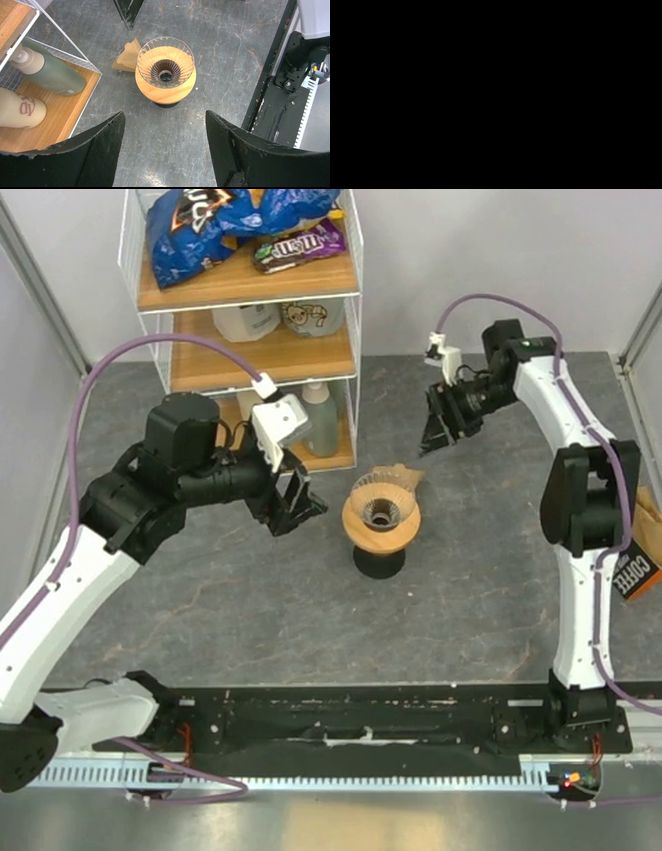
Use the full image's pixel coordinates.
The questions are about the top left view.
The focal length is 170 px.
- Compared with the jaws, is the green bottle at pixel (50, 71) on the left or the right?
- Left.
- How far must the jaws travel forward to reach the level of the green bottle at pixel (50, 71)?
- 17.1 cm.
